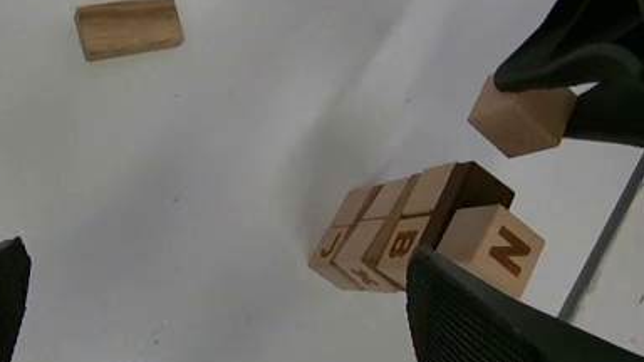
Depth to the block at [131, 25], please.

0.388 meters

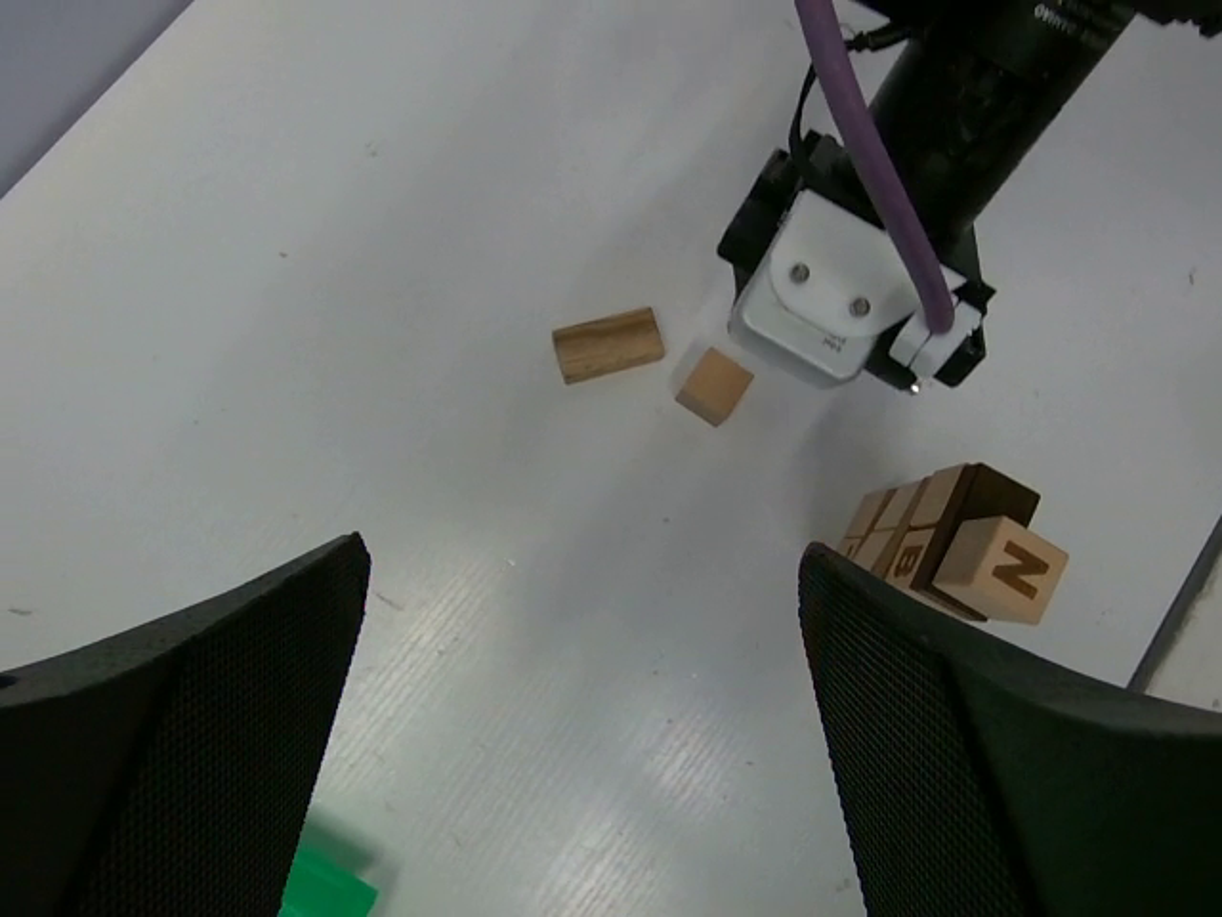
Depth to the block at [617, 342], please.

0.428 meters

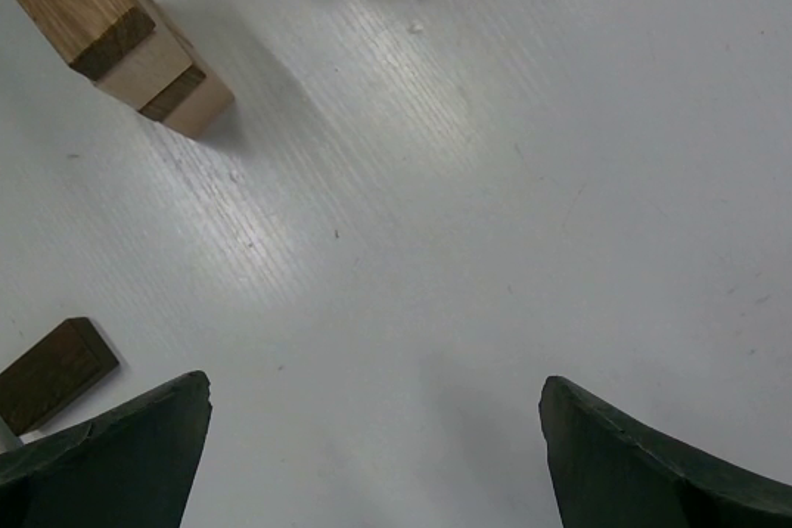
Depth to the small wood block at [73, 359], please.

0.274 meters

